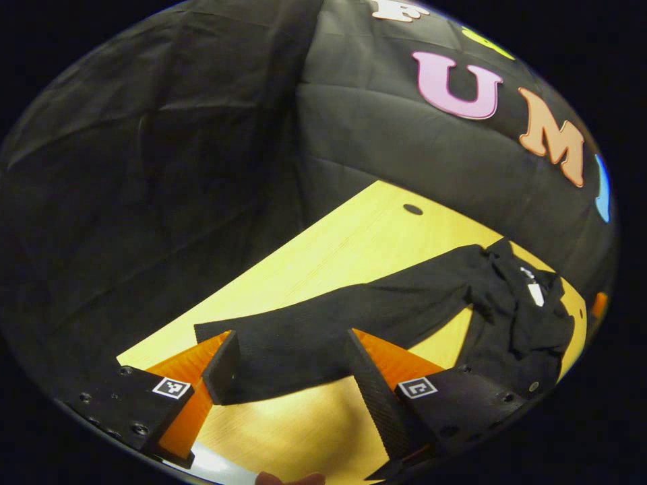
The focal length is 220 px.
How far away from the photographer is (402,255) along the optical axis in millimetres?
305

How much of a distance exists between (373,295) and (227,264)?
515 millimetres

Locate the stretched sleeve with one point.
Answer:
[335, 316]

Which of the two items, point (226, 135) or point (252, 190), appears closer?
point (226, 135)

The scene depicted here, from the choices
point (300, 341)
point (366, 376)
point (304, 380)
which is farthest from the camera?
point (300, 341)

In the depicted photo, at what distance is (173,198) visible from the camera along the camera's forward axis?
0.35 meters

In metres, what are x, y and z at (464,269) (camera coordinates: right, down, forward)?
(0.237, 0.048, 0.296)

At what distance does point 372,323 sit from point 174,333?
0.639 ft

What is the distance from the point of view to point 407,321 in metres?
0.21

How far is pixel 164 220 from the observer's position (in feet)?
1.15

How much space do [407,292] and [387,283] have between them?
2.8 centimetres

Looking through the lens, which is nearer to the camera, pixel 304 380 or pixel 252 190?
pixel 304 380

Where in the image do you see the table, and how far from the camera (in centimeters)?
(349,242), 31.3 centimeters

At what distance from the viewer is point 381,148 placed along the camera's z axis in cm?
61.5

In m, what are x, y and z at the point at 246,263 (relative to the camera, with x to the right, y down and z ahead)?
(-0.264, 0.083, 0.692)

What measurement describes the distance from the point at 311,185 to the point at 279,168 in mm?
162

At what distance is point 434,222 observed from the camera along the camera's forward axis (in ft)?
1.39

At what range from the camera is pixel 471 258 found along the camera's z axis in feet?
1.03

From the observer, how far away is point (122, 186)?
0.23 meters
